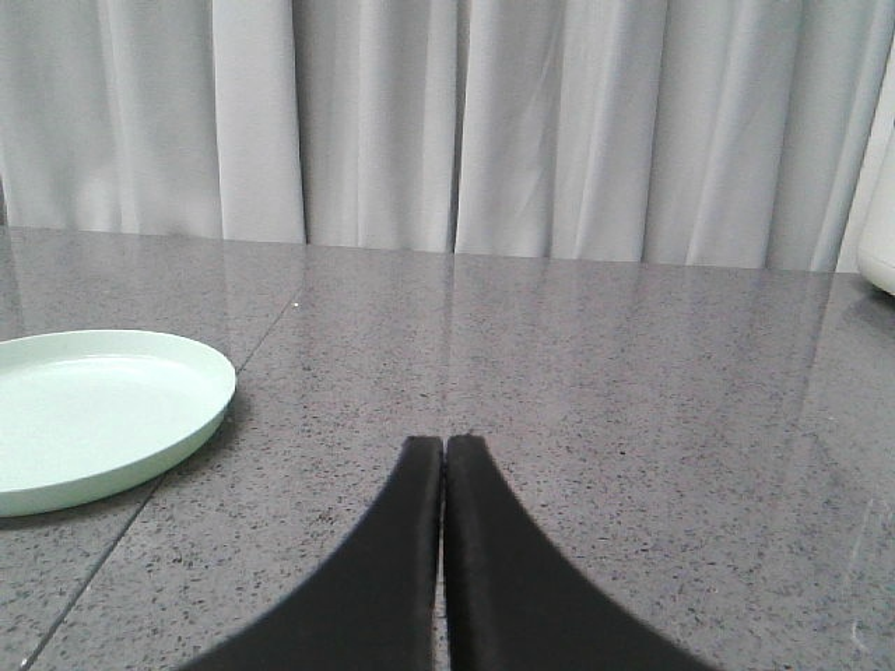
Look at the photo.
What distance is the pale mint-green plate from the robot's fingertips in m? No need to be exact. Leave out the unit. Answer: 0.26
